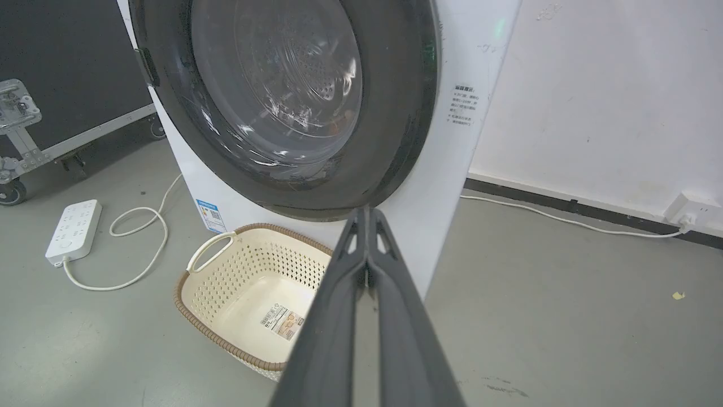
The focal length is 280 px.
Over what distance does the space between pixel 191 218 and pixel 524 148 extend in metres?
1.054

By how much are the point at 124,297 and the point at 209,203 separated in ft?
0.967

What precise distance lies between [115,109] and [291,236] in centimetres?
96.0

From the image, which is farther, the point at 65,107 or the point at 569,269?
the point at 65,107

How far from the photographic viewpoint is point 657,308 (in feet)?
2.081

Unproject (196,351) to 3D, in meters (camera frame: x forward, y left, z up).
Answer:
(0.552, 0.332, -0.308)

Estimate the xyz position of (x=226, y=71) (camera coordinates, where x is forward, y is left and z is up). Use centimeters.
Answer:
(47.7, 23.1, 22.5)

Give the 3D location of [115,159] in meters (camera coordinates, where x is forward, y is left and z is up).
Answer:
(1.122, 1.014, 0.171)

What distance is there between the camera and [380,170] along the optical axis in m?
0.384

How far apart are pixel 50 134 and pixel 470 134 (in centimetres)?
123.6

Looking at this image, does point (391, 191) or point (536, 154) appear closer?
point (391, 191)

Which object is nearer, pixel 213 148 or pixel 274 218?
pixel 213 148

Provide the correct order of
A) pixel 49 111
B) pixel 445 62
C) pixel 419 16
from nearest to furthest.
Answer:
pixel 419 16 → pixel 445 62 → pixel 49 111

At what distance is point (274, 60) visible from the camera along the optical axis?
1.454 ft

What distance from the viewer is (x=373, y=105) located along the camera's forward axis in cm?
35.0

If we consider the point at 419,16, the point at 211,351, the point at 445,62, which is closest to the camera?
the point at 419,16

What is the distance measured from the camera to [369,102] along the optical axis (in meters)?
0.351

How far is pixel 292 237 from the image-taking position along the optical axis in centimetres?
60.8

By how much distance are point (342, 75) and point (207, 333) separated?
0.449 m

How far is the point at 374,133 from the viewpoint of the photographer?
36.5 centimetres

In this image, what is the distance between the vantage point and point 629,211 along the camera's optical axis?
81.9 cm

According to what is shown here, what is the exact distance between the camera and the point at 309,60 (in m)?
0.418

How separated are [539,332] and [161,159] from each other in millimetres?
1408
